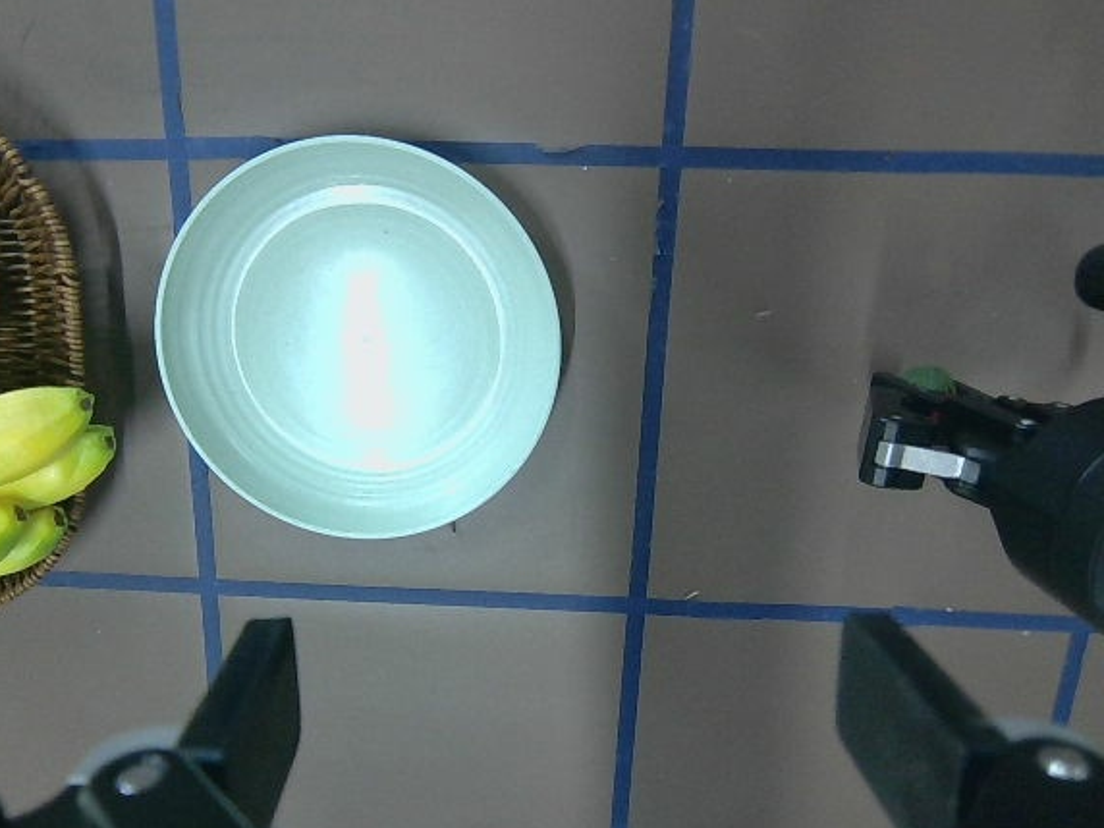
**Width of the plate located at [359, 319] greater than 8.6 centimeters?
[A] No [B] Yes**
B

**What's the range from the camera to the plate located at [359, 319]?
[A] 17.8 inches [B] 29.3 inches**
A

